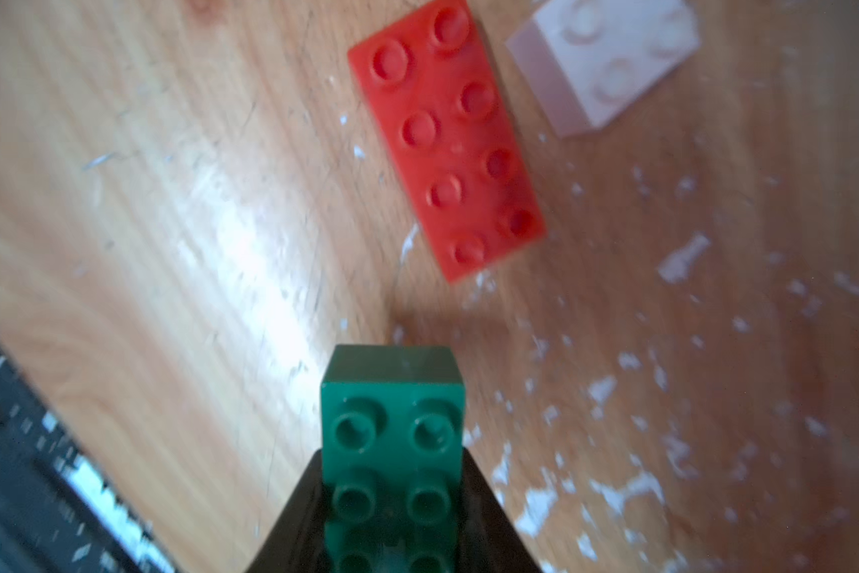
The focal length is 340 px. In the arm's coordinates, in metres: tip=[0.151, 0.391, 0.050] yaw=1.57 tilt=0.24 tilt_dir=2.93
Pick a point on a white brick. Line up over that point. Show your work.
White brick: at (607, 55)
Going straight down, the gripper lands at: (394, 466)
Gap right in the image: about 0.053 m
Gap up in the image: about 0.102 m
Image right, in the arm's axes = (cos(yaw), sin(yaw)) = (cos(1.57), sin(1.57)) = (0.001, 1.000)
Image up, in the arm's axes = (-sin(yaw), cos(yaw)) = (-1.000, 0.001)
Move = gap right * image right + gap up * image up = 0.053 * (0.001, 1.000) + 0.102 * (-1.000, 0.001) = (-0.102, 0.053) m
Target = tip + move = (0.151, 0.391) + (-0.102, 0.053) = (0.049, 0.444) m
Distance to move = sqrt((-0.102)^2 + 0.053^2) = 0.115 m
Lined up before moving (within 0.02 m)? 0.115 >= 0.02, so no
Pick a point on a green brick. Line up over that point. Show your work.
Green brick: at (392, 424)
Going straight down, the gripper lands at: (394, 466)
Gap right in the image: about -0.001 m
Gap up in the image: about 0.024 m
Image right, in the arm's axes = (cos(yaw), sin(yaw)) = (cos(1.57), sin(1.57)) = (0.001, 1.000)
Image up, in the arm's axes = (-sin(yaw), cos(yaw)) = (-1.000, 0.001)
Move = gap right * image right + gap up * image up = -0.001 * (0.001, 1.000) + 0.024 * (-1.000, 0.001) = (-0.024, -0.001) m
Target = tip + move = (0.151, 0.391) + (-0.024, -0.001) = (0.127, 0.390) m
Distance to move = sqrt((-0.024)^2 + (-0.001)^2) = 0.024 m
Lined up before moving (within 0.02 m)? 0.024 >= 0.02, so no
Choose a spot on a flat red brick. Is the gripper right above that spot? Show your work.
Flat red brick: at (446, 137)
Going straight down, the gripper lands at: (394, 466)
Gap right in the image: about 0.013 m
Gap up in the image: about 0.083 m
Image right, in the arm's axes = (cos(yaw), sin(yaw)) = (cos(1.57), sin(1.57)) = (0.001, 1.000)
Image up, in the arm's axes = (-sin(yaw), cos(yaw)) = (-1.000, 0.001)
Move = gap right * image right + gap up * image up = 0.013 * (0.001, 1.000) + 0.083 * (-1.000, 0.001) = (-0.083, 0.013) m
Target = tip + move = (0.151, 0.391) + (-0.083, 0.013) = (0.068, 0.404) m
Distance to move = sqrt((-0.083)^2 + 0.013^2) = 0.084 m
Lined up (within 0.02 m)? 0.084 >= 0.02, so no
